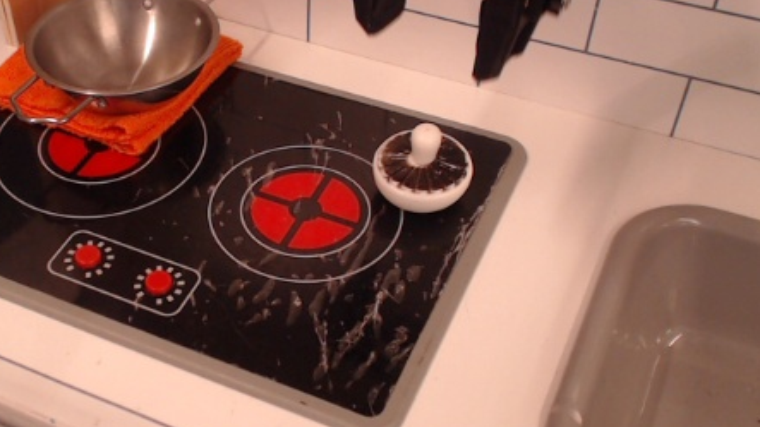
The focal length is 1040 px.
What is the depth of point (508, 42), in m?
0.402
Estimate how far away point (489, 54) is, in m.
0.411
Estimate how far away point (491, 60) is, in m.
0.413
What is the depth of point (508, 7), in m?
0.391
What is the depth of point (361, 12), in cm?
44.3
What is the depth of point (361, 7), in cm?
44.1
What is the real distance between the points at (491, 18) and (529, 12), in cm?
1.4
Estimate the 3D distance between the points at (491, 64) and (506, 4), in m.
0.031
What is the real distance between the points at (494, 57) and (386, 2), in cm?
5.9
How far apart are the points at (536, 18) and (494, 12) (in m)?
0.028
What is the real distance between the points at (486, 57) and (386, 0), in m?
0.055
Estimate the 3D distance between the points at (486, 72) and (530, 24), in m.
0.026
